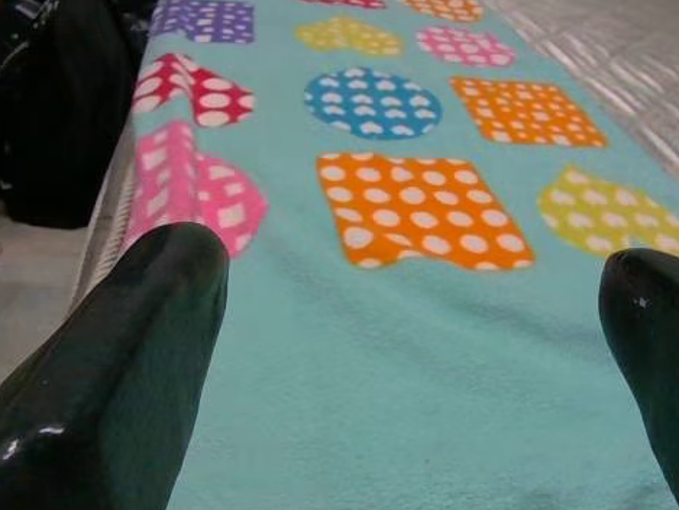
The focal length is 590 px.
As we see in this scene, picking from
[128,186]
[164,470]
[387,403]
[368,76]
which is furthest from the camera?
[368,76]

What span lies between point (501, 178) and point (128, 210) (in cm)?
28.9

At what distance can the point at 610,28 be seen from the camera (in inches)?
35.98

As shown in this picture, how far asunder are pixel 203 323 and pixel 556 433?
0.815 feet

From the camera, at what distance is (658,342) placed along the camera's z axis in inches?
3.19

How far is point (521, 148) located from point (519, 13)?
484 mm

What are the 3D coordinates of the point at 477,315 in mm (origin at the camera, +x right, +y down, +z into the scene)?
(82, 35, 350)

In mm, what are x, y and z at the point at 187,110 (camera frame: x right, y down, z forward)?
(-119, -114, 472)

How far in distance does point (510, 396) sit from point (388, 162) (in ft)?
0.764

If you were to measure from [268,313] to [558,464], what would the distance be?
165 mm

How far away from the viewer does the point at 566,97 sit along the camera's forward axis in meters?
0.642

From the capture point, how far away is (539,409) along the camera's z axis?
0.300m

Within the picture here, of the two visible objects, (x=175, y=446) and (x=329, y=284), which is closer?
(x=175, y=446)

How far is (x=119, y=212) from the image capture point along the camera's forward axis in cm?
39.3

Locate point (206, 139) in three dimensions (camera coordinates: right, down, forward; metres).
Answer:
(-0.104, -0.091, 0.469)

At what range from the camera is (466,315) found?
34.9cm

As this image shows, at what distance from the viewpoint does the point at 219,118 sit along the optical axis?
498mm

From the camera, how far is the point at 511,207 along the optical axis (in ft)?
1.480

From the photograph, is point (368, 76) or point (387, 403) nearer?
point (387, 403)

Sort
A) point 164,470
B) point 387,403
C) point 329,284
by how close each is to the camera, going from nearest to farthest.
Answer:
point 164,470 → point 387,403 → point 329,284

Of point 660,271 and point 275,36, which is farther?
point 275,36

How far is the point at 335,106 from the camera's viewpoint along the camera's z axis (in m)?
0.546

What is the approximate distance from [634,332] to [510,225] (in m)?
0.354
